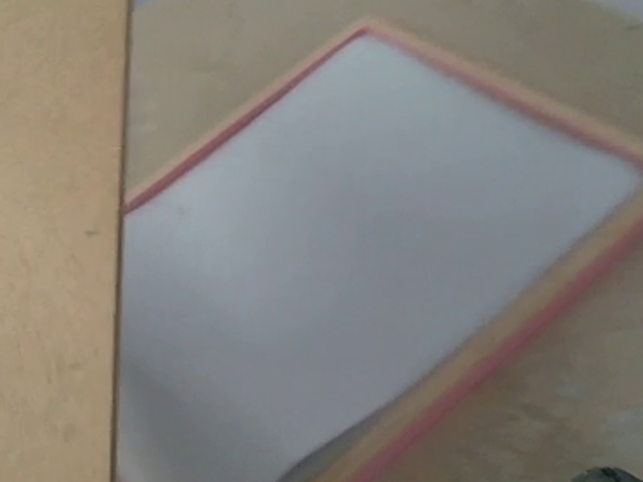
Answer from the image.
Q1. What's the distance to point <396, 271> from the camera position?
A1. 0.496 m

Q2. What's the distance to point <590, 323> from the camera position?
A2. 0.435 m

Q3. What's the distance to point <548, 474> from the camera position?
A3. 0.385 m

Q4. What's the distance to point <453, 311> from the camera position?
A4. 0.464 m

Q5. What's the distance to point <590, 14> from the camera position?
A5. 0.609 m

Q6. What's the distance to point <335, 404> from the camera position?
A6. 0.442 m

Q7. Camera-to-point <4, 359> range?
A7. 0.151 m

Q8. Judging from the image, how far is point <335, 404> from point <548, 474>?
A8. 0.133 m

